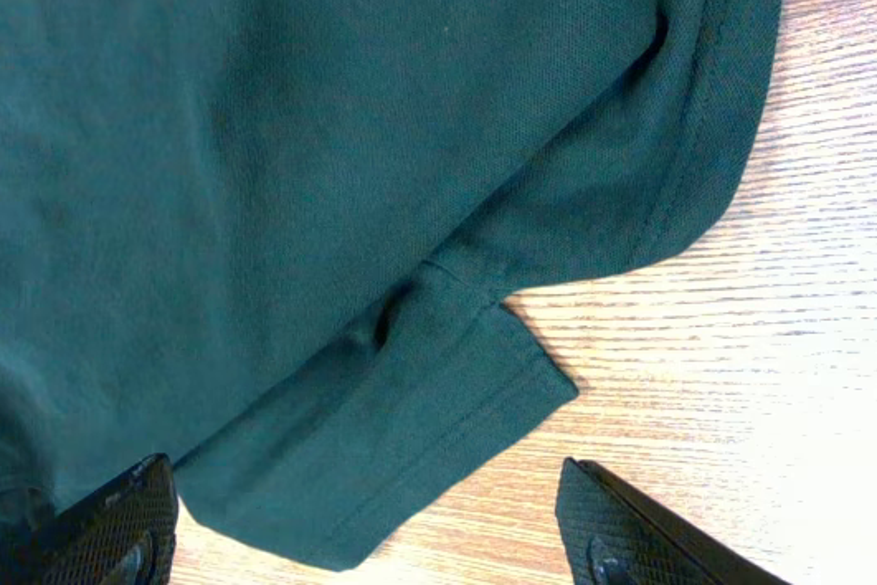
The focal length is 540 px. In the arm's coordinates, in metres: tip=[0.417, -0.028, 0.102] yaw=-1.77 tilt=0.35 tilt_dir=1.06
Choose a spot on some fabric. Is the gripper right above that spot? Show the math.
Fabric: pixel (217, 195)
Spot straight below the gripper: (483, 291)
Gap right in the image ~ -0.113 m
Gap up in the image ~ 0.027 m
Image right, in the arm's axes = (cos(yaw), sin(yaw)) = (cos(-1.77), sin(-1.77)) = (-0.198, -0.980)
Image up, in the arm's axes = (-sin(yaw), cos(yaw)) = (0.980, -0.198)
Move = gap right * image right + gap up * image up = -0.113 * (-0.198, -0.980) + 0.027 * (0.980, -0.198) = (0.049, 0.105) m
New position = tip + move = (0.417, -0.028) + (0.049, 0.105) = (0.466, 0.077) m
Length of the move = sqrt(0.049**2 + 0.105**2) = 0.116 m
Lined up (within 0.02 m)? 0.116 >= 0.02, so no
